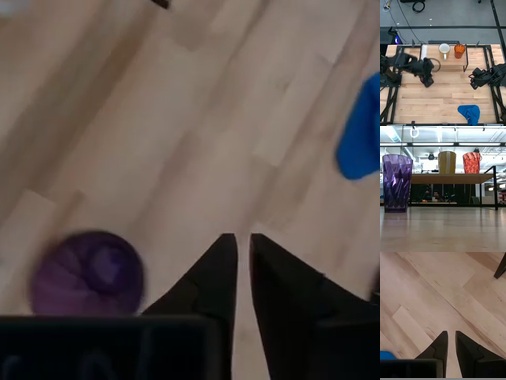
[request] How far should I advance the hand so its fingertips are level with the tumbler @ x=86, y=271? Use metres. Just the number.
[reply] 0.258
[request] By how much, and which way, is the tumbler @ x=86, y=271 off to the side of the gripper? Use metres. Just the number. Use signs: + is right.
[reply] -0.163
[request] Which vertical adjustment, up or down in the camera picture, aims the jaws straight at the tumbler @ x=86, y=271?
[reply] down
